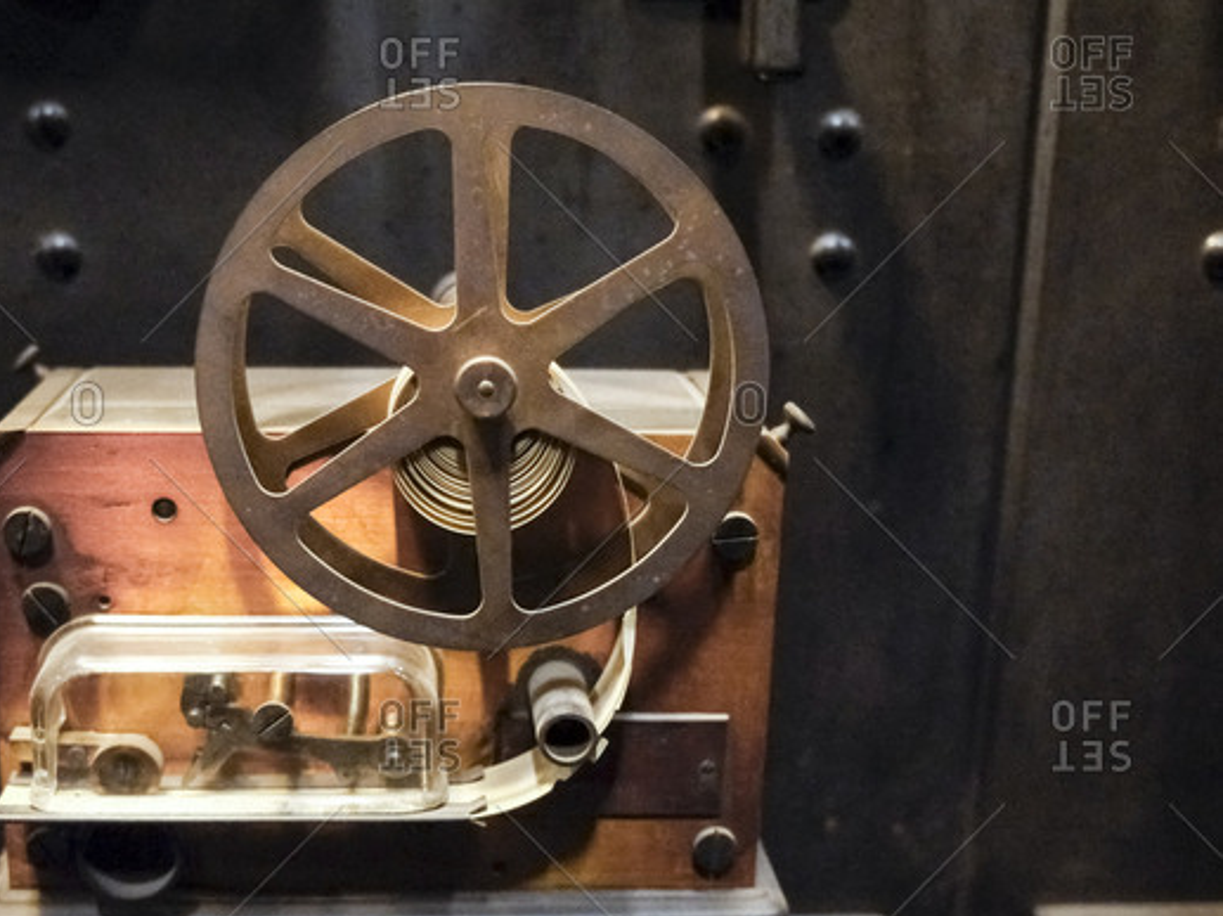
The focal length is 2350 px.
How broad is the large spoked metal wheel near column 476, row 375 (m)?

0.176 m

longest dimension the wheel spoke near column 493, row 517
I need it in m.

0.059 m

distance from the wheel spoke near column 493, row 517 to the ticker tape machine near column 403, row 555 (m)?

0.053 m

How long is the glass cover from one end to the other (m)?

0.141 m

